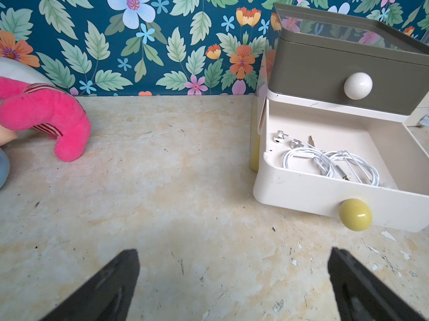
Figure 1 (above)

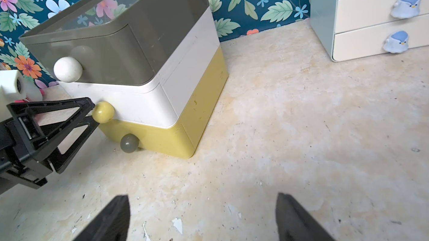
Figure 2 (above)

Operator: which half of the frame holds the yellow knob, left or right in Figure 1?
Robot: right
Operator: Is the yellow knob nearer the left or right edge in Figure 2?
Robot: left
